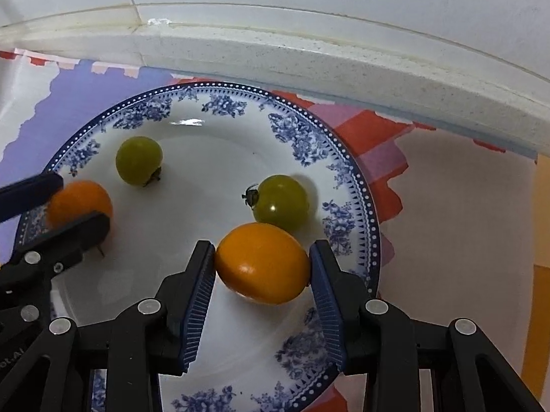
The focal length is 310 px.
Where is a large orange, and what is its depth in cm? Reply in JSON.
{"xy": [261, 262], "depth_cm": 10.5}
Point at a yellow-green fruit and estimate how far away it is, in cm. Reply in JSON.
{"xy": [139, 156], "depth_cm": 16.3}
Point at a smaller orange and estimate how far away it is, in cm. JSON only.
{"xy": [81, 197], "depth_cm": 13.9}
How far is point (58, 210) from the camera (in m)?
0.134
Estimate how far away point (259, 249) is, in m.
0.107
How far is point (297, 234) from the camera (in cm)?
14.9
